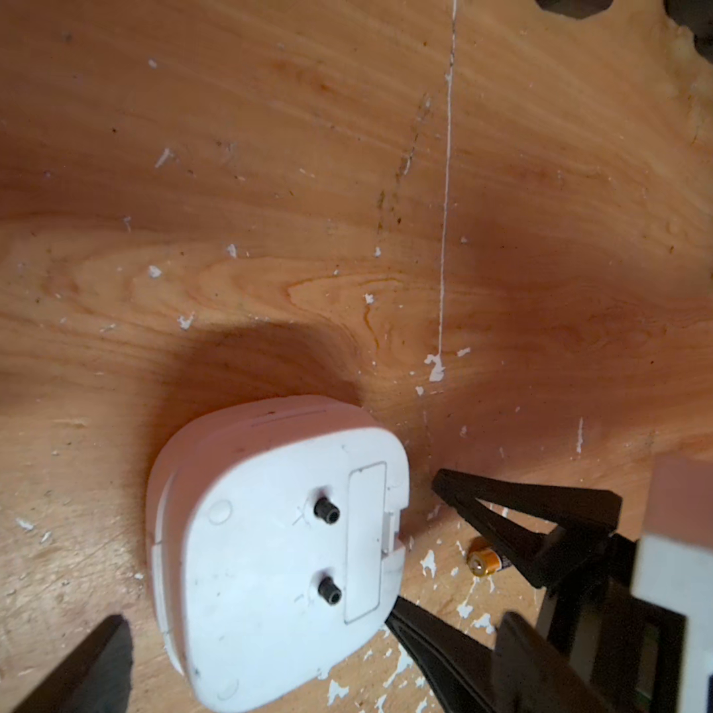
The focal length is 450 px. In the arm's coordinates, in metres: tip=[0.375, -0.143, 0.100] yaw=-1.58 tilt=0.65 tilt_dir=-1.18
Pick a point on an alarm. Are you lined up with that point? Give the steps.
Alarm: pixel (274, 557)
Going straight down, the gripper lands at: (230, 544)
Offset right in the image: about 0.015 m
Offset up in the image: about -0.010 m
Image right, in the arm's axes = (cos(yaw), sin(yaw)) = (cos(-1.58), sin(-1.58)) = (-0.009, -1.000)
Image up, in the arm's axes = (-sin(yaw), cos(yaw)) = (1.000, -0.009)
Move = offset right * image right + offset up * image up = 0.015 * (-0.009, -1.000) + (-0.010) * (1.000, -0.009) = (-0.010, -0.015) m
Goal = tip + move = (0.375, -0.143) + (-0.010, -0.015) = (0.365, -0.158) m
Length of the move = sqrt((-0.010)^2 + (-0.015)^2) = 0.018 m
Lined up (within 0.02 m)? 0.018 < 0.02, so yes
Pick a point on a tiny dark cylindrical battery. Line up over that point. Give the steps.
Tiny dark cylindrical battery: pixel (485, 564)
Going straight down, the gripper lands at: (230, 544)
Offset right in the image: about 0.173 m
Offset up in the image: about -0.087 m
Image right, in the arm's axes = (cos(yaw), sin(yaw)) = (cos(-1.58), sin(-1.58)) = (-0.009, -1.000)
Image up, in the arm's axes = (-sin(yaw), cos(yaw)) = (1.000, -0.009)
Move = offset right * image right + offset up * image up = 0.173 * (-0.009, -1.000) + (-0.087) * (1.000, -0.009) = (-0.089, -0.172) m
Goal = tip + move = (0.375, -0.143) + (-0.089, -0.172) = (0.286, -0.315) m
Length of the move = sqrt((-0.089)^2 + (-0.172)^2) = 0.194 m
Lined up to begin with (within 0.02 m)? 0.194 >= 0.02, so no
